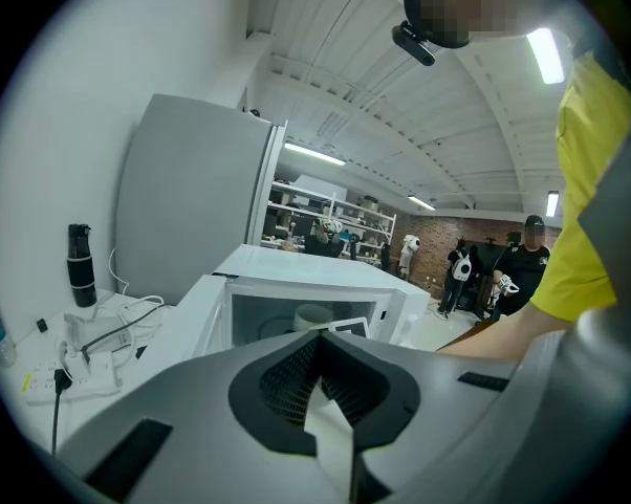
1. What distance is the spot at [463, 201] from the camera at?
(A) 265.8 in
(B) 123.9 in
(B)
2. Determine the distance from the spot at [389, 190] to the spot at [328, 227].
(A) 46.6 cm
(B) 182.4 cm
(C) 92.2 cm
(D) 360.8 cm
(D)
